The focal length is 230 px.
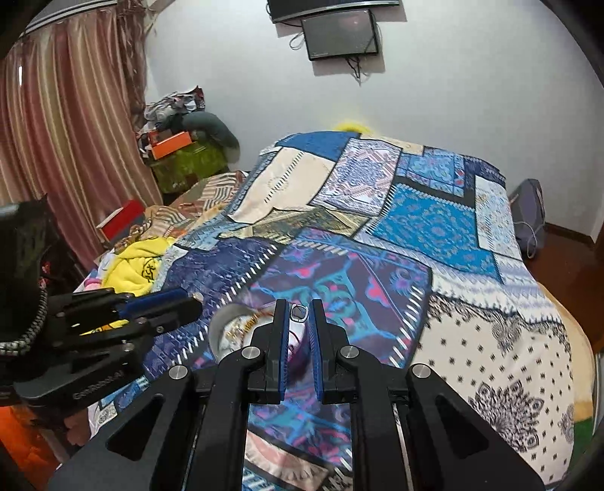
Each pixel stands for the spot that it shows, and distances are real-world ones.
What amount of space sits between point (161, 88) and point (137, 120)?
37.9cm

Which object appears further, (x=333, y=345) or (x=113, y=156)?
(x=113, y=156)

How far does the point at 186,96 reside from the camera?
129.1 centimetres

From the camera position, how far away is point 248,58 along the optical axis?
114.3 centimetres

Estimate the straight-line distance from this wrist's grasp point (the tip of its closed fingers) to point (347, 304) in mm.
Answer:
122

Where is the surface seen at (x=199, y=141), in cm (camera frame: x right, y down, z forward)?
(-68.0, -77.8, 143.5)

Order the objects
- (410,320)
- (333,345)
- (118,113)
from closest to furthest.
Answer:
(333,345) < (410,320) < (118,113)

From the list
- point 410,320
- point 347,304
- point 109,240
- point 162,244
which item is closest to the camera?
point 410,320

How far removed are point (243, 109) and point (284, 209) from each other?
131.4 centimetres

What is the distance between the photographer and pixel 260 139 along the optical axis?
5.073 ft

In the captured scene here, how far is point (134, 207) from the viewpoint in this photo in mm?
1059

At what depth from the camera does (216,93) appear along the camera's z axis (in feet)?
4.589

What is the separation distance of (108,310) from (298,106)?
4.944ft

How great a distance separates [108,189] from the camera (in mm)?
1339

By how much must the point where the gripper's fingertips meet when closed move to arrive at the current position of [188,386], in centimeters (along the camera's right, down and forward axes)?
(-3.5, 0.7, -6.9)

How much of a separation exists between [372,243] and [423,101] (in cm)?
116.3

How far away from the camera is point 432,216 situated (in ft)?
1.494

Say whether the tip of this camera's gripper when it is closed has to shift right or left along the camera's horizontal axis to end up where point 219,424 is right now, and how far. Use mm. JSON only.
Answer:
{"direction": "left", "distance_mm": 21}

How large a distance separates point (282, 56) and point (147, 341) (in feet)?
5.179

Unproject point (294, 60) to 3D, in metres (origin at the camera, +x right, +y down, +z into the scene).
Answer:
(-0.002, -1.151, 1.068)

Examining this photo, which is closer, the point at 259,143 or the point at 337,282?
the point at 337,282

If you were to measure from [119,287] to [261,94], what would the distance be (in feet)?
4.737

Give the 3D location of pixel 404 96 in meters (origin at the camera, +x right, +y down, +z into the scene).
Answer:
(0.608, -0.844, 0.974)

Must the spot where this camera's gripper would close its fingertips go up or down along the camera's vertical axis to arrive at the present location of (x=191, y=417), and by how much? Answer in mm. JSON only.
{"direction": "down", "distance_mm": 18}

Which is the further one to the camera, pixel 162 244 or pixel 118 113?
pixel 118 113

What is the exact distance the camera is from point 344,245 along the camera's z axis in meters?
0.315

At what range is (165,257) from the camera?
0.436 meters
